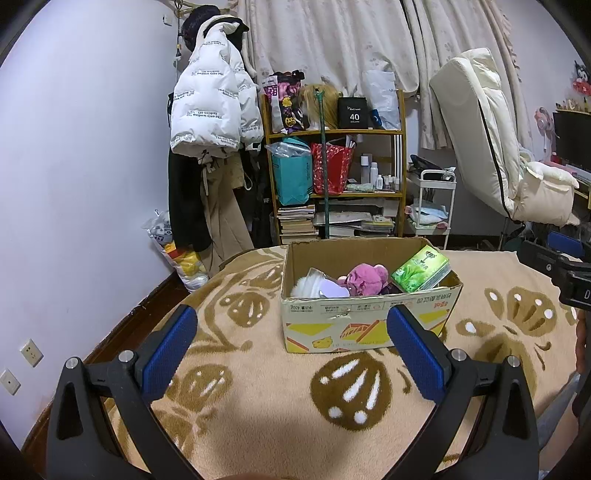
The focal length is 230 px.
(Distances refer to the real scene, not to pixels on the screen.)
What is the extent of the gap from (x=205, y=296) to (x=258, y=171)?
92.1cm

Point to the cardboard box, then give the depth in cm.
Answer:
[365, 328], 27.1 cm

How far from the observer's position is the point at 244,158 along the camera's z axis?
117.3cm

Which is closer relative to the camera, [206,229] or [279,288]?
[279,288]

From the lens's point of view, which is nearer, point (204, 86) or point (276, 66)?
point (204, 86)

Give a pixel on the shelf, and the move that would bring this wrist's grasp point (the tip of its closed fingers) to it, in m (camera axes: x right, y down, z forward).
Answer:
(363, 195), offset (0.361, -0.267, 0.971)

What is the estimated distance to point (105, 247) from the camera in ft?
2.508

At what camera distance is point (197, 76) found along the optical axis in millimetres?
665

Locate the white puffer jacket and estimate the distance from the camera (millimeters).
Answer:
(212, 107), 701 millimeters

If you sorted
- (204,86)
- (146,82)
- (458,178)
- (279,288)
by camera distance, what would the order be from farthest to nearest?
(458,178) → (146,82) → (204,86) → (279,288)

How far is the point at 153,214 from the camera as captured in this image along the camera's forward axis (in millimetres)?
1030

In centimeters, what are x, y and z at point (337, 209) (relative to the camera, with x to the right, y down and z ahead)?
(24.5, -16.9, 120.6)

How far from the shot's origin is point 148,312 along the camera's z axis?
994 mm

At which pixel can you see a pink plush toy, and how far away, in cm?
(365, 278), 29.6 cm

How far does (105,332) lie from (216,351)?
888mm

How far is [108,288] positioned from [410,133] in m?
1.825

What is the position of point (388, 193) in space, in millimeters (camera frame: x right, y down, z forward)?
(487, -243, 1073)

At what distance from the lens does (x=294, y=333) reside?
0.916 ft

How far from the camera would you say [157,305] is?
1.059 meters

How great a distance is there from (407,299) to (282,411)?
0.677ft

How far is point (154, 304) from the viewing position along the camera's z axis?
3.427ft
